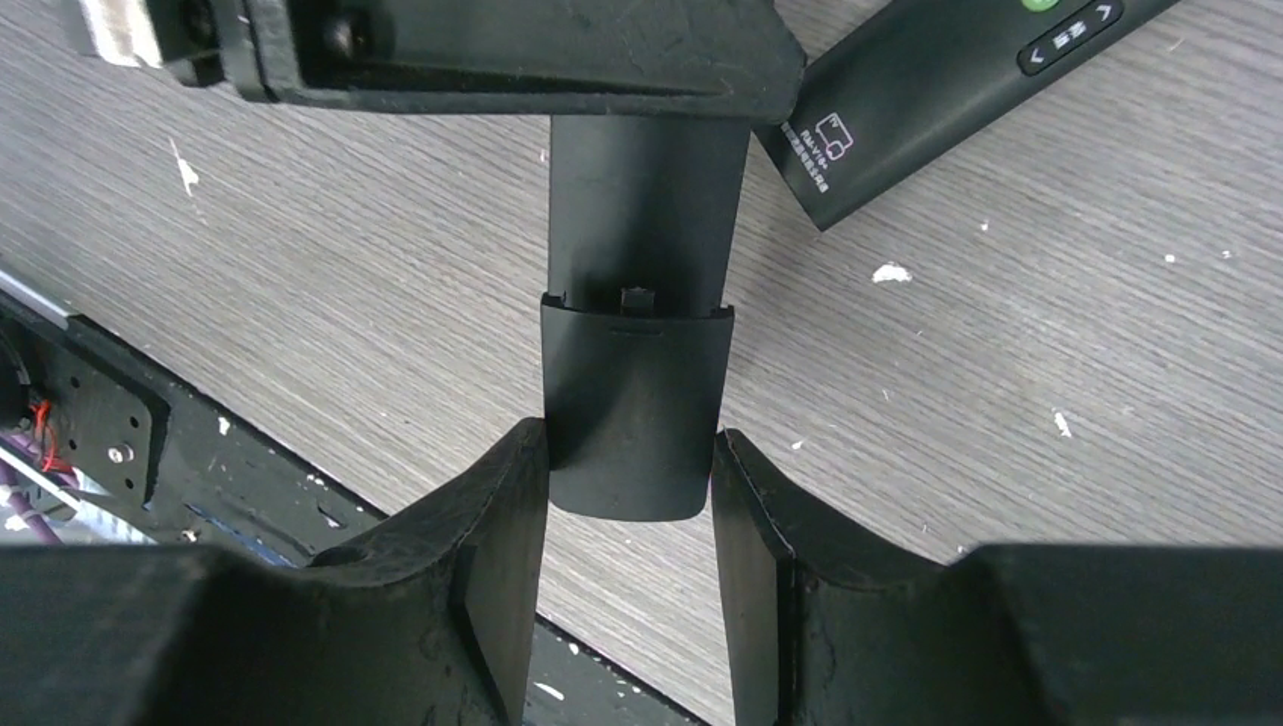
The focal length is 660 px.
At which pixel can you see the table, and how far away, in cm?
[303, 303], 27.1 cm
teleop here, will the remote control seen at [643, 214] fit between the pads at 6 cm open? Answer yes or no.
yes
